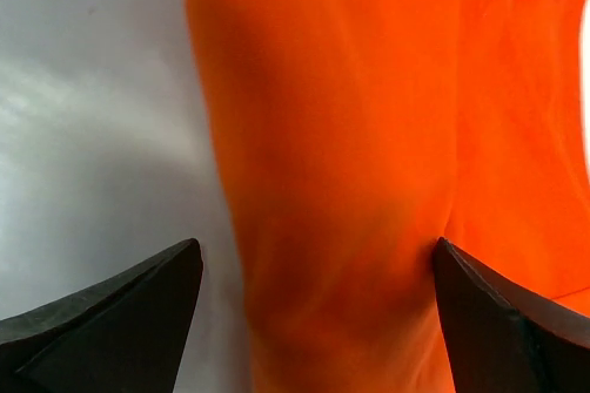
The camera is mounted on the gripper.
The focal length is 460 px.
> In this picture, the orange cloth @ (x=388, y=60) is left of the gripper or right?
Should be right.
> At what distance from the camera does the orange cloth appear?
Around 0.135 m.
